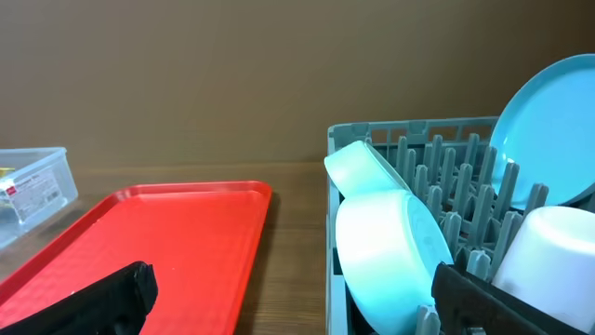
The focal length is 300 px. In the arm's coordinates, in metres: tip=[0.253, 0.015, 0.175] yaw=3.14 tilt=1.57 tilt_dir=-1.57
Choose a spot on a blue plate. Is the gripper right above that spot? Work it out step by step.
Blue plate: pixel (548, 122)
Where the gripper would land: below the image
Offset right in the image ≈ 0.319 m
Offset up in the image ≈ 0.301 m
Image right, in the arm's axes = (cos(yaw), sin(yaw)) = (cos(3.14), sin(3.14)) = (-1.000, 0.002)
Image up, in the arm's axes = (-sin(yaw), cos(yaw)) = (-0.002, -1.000)
Move = offset right × image right + offset up × image up = 0.319 × (-1.000, 0.002) + 0.301 × (-0.002, -1.000) = (-0.320, -0.300) m
New position = tip + move = (0.253, 0.015) + (-0.320, -0.300) = (-0.067, -0.285) m
Distance to move = √((-0.320)² + (-0.300)²) = 0.439 m
Lined up (within 0.02 m)? 0.439 ≥ 0.02, so no
